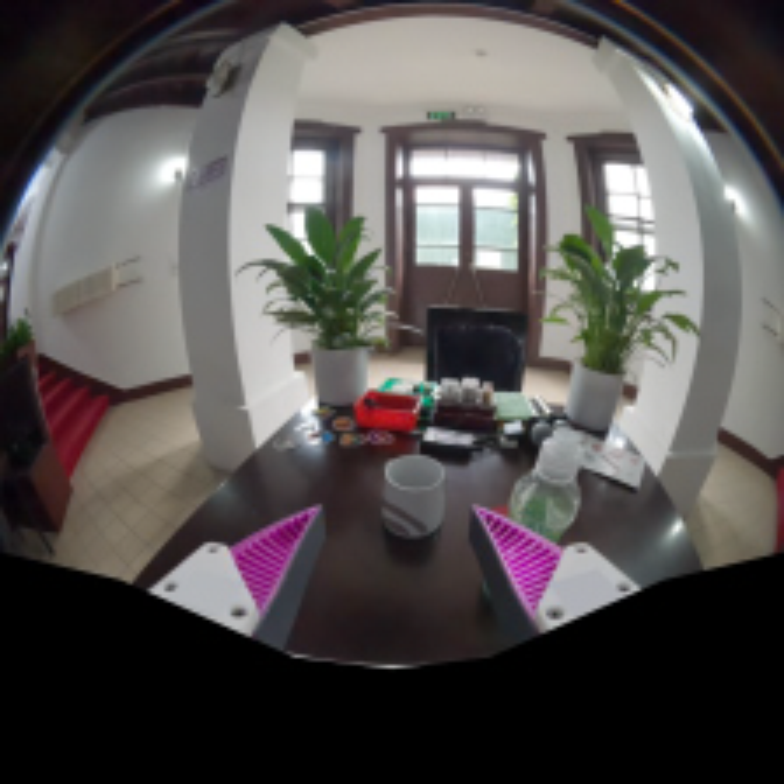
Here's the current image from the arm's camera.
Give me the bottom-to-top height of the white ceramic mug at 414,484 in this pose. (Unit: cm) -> 9.1 centimeters
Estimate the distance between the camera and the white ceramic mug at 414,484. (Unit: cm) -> 46.4 centimeters
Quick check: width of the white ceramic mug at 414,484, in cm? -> 8.1 centimeters
